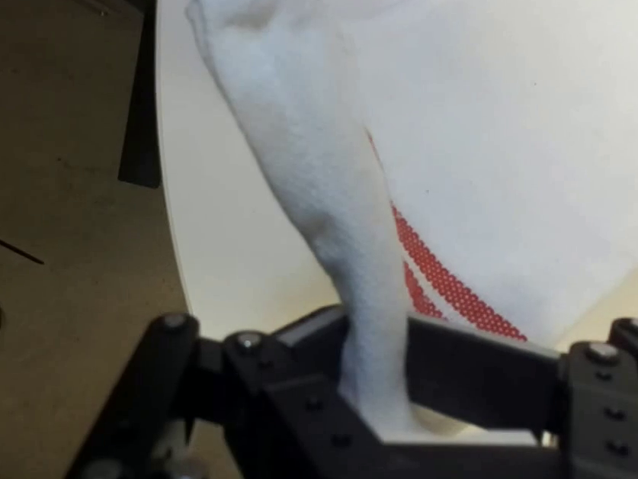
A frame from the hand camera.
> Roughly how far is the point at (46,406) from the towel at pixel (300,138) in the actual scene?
1181 millimeters
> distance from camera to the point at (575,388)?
111 millimeters
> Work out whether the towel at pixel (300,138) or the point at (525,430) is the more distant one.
the towel at pixel (300,138)
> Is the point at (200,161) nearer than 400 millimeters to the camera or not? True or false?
true
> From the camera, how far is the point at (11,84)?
976 millimeters
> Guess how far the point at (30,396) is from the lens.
1107 millimeters
